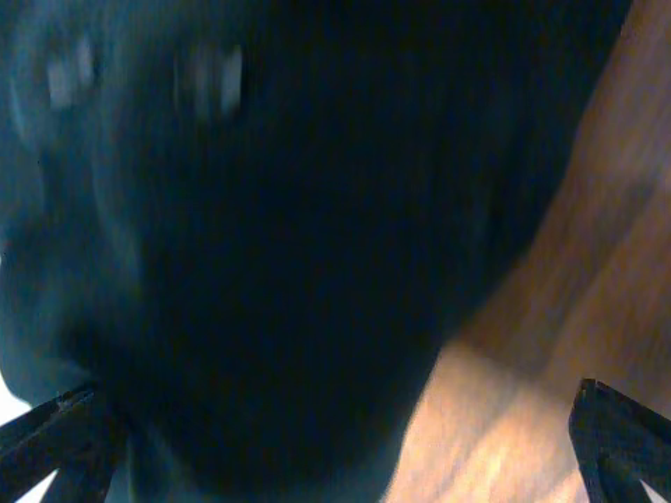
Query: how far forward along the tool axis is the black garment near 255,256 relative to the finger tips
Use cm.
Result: roughly 2.7 centimeters
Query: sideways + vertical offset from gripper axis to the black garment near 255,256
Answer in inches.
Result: left: 0.9 inches, up: 0.9 inches
